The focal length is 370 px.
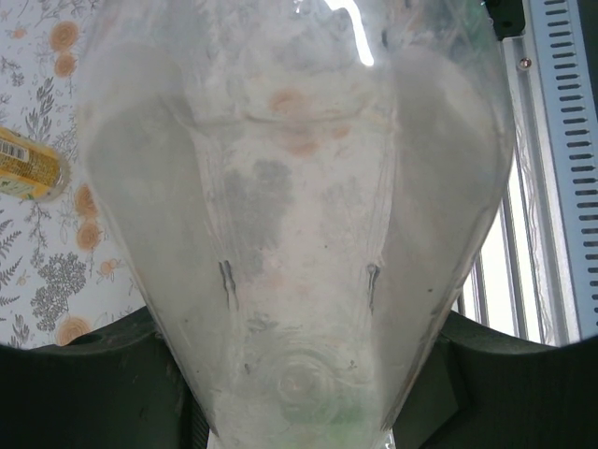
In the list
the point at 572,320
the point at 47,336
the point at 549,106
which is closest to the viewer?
the point at 572,320

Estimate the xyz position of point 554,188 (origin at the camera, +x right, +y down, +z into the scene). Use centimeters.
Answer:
(23.0, -3.3, 32.1)

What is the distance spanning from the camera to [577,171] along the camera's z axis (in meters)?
0.320

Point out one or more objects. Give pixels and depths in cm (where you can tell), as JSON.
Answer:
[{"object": "clear bottle", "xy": [290, 187]}, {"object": "amber bottle", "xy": [26, 166], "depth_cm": 35.8}]

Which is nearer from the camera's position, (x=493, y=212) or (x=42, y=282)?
(x=493, y=212)

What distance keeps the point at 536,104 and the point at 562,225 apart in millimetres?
115

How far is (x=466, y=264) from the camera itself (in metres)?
0.321

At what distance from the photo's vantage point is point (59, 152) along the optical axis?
417 mm

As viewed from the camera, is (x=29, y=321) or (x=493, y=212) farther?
(x=29, y=321)

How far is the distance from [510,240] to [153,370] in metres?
0.329

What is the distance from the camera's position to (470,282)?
319 millimetres

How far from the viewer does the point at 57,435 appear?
47 mm

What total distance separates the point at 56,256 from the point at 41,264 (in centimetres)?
2.0

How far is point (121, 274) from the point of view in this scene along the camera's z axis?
38.0 centimetres

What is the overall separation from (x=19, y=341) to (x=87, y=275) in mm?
103

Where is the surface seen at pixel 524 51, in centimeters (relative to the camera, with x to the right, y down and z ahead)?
(21.8, -16.5, 34.5)

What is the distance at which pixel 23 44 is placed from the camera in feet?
1.494

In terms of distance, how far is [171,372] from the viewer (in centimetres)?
8.6
